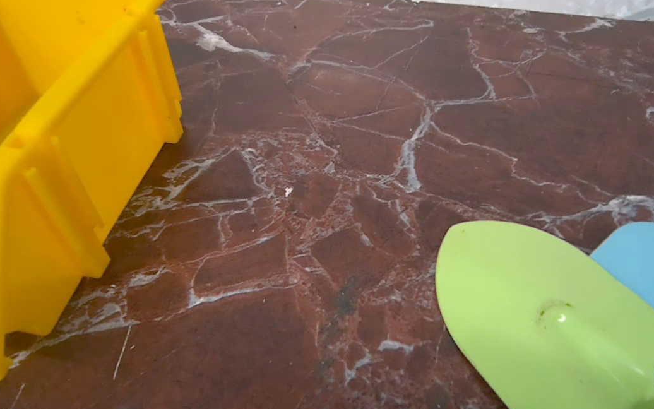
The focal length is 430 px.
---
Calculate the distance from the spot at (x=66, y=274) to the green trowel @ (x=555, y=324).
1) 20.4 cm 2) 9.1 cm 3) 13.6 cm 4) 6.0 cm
1)
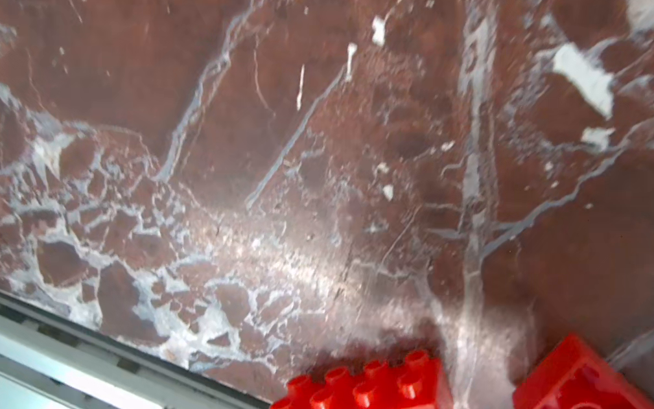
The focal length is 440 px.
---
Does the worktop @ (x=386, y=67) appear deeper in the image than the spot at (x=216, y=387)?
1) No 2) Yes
1)
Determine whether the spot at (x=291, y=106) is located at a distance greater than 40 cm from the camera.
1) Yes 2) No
2)
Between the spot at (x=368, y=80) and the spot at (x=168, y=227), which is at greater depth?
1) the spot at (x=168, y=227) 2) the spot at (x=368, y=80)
1)
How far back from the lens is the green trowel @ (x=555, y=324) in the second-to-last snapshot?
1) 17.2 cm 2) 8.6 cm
1)
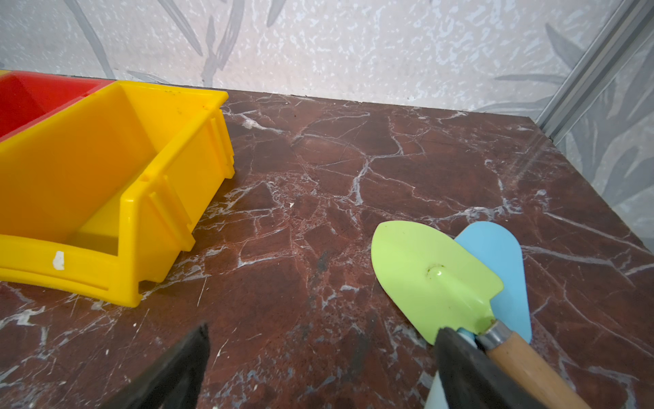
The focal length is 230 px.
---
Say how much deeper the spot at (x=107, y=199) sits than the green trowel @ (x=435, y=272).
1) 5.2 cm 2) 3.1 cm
1)
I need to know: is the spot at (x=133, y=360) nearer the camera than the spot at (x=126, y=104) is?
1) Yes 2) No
1)
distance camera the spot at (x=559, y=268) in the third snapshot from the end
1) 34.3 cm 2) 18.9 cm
2)
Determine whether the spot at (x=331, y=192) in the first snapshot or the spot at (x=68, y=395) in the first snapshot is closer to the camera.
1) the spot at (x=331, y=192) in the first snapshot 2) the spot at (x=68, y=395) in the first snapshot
2)
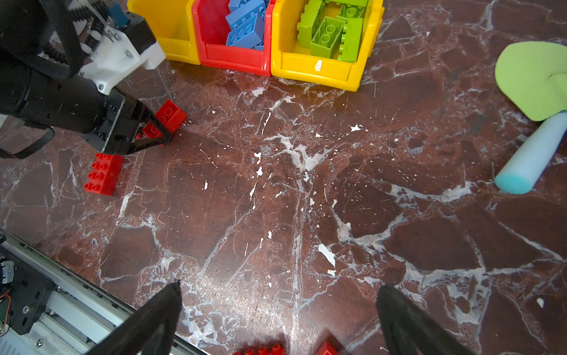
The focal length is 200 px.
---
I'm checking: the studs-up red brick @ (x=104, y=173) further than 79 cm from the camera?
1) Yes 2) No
2)
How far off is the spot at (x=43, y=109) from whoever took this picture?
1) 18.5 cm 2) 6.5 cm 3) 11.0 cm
1)
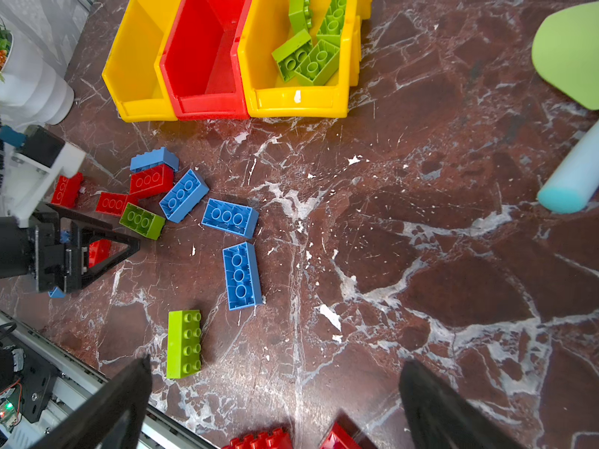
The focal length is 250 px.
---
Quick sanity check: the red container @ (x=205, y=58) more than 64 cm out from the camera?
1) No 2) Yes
1)
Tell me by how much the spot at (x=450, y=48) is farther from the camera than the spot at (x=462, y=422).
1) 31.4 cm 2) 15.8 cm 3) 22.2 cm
3)
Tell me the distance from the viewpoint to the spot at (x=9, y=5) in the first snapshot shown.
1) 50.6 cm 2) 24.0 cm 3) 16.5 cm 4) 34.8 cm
2)
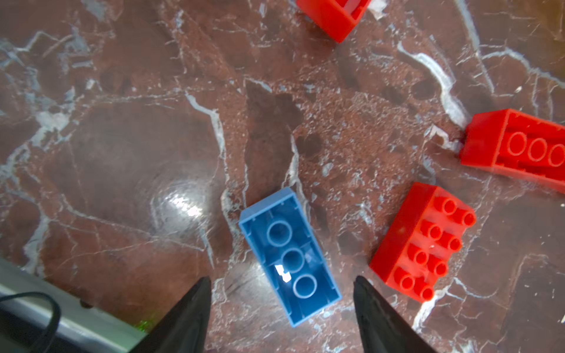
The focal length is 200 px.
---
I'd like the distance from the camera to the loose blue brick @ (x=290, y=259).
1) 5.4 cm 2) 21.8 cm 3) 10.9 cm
3)
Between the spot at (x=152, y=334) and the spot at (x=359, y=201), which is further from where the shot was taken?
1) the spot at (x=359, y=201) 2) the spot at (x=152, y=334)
1)
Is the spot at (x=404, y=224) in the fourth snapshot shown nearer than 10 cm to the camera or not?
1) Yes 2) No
2)
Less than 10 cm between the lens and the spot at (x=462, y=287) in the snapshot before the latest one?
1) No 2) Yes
1)
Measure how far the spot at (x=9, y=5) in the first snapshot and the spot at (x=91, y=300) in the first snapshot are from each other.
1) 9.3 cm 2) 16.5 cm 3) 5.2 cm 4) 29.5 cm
2)
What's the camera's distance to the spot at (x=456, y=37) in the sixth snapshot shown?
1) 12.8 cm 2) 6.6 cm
1)
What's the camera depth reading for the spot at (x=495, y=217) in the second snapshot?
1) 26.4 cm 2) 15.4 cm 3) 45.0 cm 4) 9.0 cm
2)
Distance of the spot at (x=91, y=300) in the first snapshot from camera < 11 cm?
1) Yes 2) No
2)
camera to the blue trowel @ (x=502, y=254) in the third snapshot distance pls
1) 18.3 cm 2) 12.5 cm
1)
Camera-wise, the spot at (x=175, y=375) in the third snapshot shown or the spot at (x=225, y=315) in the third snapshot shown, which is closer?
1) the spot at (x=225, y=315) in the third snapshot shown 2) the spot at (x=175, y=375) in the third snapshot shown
2)
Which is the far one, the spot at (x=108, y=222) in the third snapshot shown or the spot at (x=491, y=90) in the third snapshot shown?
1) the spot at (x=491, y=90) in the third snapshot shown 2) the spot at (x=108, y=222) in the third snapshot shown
1)
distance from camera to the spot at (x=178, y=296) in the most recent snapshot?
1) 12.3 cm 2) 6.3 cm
1)
